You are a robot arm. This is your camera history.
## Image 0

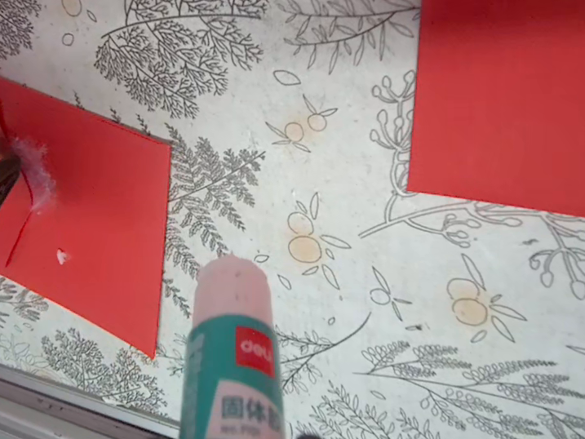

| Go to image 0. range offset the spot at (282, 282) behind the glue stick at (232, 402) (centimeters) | 13 |
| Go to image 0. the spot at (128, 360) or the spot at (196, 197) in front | spot at (196, 197) |
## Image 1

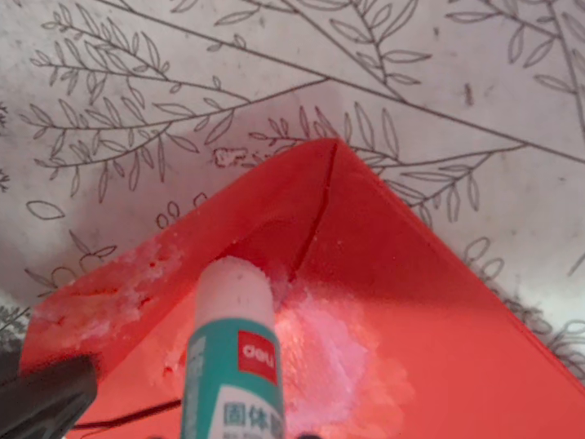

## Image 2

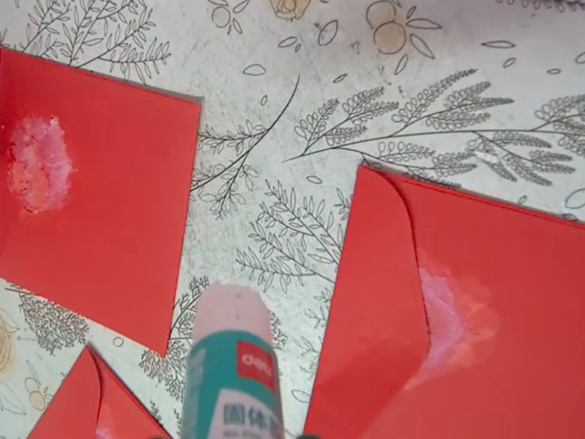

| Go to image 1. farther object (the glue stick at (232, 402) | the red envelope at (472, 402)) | red envelope |
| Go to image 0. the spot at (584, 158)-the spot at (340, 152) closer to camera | spot at (584, 158) |
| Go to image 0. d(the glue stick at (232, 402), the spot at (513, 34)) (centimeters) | 11 |
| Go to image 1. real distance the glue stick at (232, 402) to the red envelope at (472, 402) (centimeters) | 7 |
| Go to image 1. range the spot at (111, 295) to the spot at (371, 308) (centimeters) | 6 |
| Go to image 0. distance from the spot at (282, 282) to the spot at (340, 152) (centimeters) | 6 |
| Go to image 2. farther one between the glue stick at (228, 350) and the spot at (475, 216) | spot at (475, 216) |
